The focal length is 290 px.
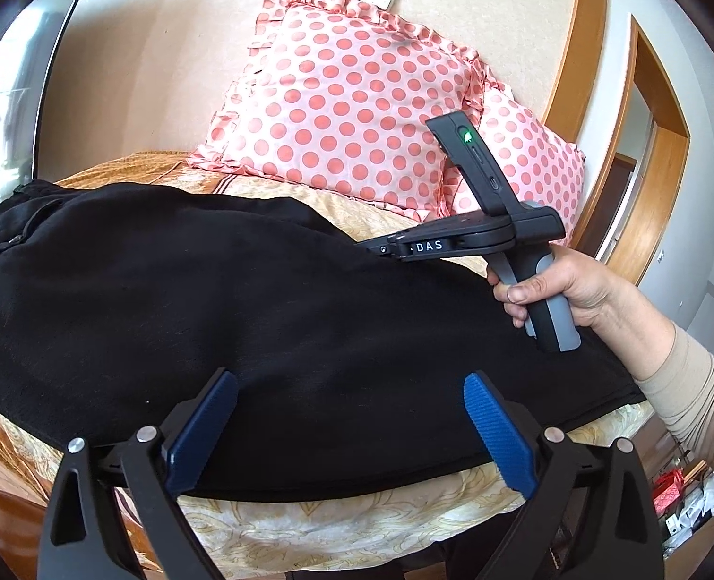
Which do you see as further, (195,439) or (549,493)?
(195,439)

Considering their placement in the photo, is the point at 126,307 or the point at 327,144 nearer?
the point at 126,307

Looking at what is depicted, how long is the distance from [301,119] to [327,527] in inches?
20.32

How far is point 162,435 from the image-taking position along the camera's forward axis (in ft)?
0.199

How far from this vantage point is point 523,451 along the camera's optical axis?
0.201ft

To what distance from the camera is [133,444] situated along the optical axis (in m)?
0.053

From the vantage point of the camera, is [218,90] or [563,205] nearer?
[218,90]

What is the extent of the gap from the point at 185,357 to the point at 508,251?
0.219m

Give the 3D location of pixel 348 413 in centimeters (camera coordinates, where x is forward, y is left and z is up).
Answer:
(11.8, 0.4, -5.4)

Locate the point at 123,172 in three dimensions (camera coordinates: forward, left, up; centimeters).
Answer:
(29.5, 34.3, 17.6)

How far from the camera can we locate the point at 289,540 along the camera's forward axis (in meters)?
0.087

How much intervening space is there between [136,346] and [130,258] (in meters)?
0.074

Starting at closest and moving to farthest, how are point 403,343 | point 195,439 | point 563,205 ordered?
point 195,439 → point 403,343 → point 563,205

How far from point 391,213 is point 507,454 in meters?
0.472

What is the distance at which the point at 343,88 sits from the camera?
0.422 m

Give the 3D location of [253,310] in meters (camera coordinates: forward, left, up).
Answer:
(0.150, 0.056, -0.011)

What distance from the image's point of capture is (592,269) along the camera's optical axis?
6.60 inches

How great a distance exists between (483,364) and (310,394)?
12.3 centimetres

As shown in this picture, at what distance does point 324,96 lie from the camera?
0.419 meters

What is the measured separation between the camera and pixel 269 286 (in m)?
0.171

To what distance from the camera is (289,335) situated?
14.6 cm

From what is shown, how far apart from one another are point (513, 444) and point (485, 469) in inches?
2.66

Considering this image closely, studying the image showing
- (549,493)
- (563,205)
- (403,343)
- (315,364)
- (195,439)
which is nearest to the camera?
(549,493)
